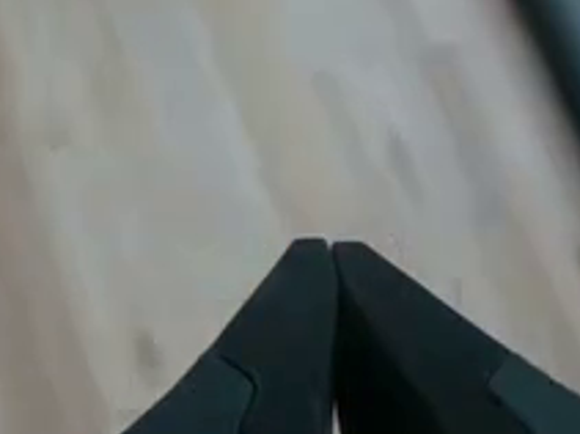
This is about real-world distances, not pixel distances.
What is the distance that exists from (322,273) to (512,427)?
3.4 cm

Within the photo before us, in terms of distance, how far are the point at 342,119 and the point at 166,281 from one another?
122mm

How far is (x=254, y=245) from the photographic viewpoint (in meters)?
0.330

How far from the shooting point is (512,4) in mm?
509

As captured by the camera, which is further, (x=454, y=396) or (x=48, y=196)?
(x=48, y=196)

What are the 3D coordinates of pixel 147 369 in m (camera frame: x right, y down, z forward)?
(-0.045, 0.047, 0.286)

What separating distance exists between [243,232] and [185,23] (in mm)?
85

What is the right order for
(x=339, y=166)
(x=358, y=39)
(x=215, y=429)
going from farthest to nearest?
1. (x=358, y=39)
2. (x=339, y=166)
3. (x=215, y=429)

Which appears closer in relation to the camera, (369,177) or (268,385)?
(268,385)

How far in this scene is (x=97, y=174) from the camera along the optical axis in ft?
0.969

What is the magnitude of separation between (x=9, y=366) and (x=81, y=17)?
125 mm

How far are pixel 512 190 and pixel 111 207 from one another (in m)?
0.226

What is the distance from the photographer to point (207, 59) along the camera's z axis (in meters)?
0.344

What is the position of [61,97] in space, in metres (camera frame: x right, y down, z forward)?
(-0.077, -0.040, 0.295)

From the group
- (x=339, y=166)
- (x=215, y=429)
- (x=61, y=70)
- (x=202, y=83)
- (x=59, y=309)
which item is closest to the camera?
(x=215, y=429)

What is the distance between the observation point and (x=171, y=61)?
0.331m

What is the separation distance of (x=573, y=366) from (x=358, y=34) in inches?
7.24

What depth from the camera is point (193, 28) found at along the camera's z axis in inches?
13.54

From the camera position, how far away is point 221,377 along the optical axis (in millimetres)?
73

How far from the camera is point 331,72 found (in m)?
0.388

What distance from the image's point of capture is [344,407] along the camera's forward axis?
9.4 cm

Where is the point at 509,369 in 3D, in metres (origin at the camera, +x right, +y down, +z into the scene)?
(0.018, 0.012, 0.075)

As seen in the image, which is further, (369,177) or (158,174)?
(369,177)
